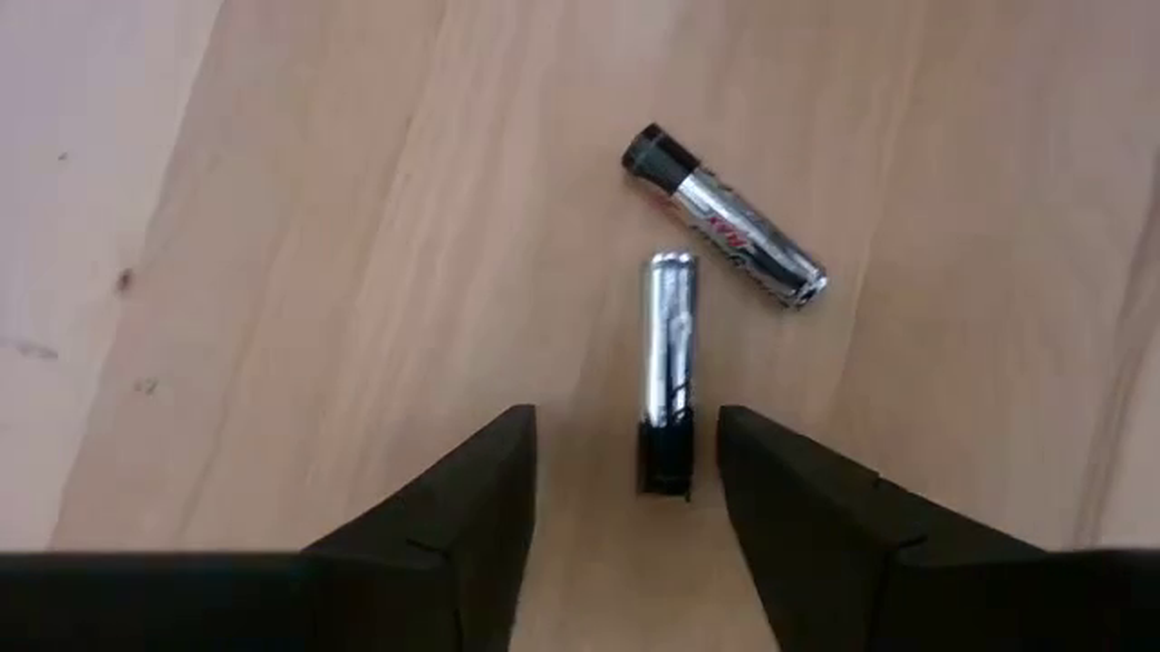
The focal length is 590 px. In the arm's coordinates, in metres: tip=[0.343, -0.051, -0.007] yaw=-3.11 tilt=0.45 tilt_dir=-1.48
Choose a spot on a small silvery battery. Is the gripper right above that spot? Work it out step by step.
Small silvery battery: at (671, 363)
Going straight down, the gripper lands at: (639, 434)
Gap right in the picture ≈ 0.005 m
Gap up in the picture ≈ 0.013 m
Picture right, in the arm's axes = (cos(yaw), sin(yaw)) = (cos(-3.11), sin(-3.11)) = (-1.000, -0.032)
Picture up, in the arm's axes = (-sin(yaw), cos(yaw)) = (0.032, -1.000)
Move = gap right × picture right + gap up × picture up = 0.005 × (-1.000, -0.032) + 0.013 × (0.032, -1.000) = (-0.005, -0.013) m
New position = tip + move = (0.343, -0.051) + (-0.005, -0.013) = (0.338, -0.064) m
Length of the move = √((-0.005)² + (-0.013)²) = 0.014 m
Lined up (within 0.02 m)? 0.014 < 0.02, so yes
